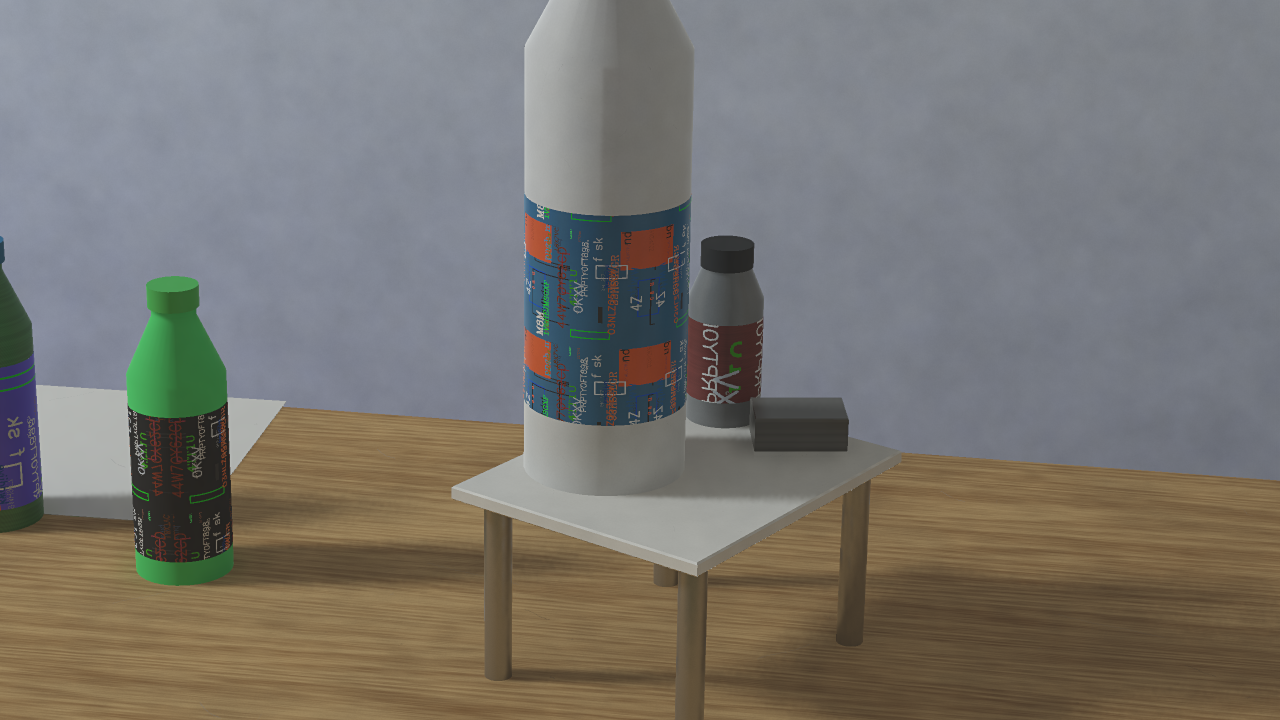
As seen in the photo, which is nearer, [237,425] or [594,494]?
[594,494]

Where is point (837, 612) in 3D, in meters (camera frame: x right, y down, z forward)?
(0.112, 0.143, 1.495)

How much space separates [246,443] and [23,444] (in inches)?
7.57

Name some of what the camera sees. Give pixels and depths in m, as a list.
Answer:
- bottle (724, 334): 1.477 m

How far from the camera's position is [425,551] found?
5.278 ft

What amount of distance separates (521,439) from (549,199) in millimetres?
453

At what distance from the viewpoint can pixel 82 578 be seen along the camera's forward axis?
1563 mm

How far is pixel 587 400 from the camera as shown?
138.2 cm

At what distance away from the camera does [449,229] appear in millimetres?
2126

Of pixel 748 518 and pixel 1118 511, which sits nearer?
pixel 748 518

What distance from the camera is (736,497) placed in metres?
1.401

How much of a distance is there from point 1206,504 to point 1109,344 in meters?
0.386

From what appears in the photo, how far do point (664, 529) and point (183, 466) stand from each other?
328mm

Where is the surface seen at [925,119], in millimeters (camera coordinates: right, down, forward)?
(220, -186, 2034)

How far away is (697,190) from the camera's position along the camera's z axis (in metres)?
2.082

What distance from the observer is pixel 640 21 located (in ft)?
4.356

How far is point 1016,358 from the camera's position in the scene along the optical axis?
2.086m

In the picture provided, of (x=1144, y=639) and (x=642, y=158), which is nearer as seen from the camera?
(x=642, y=158)
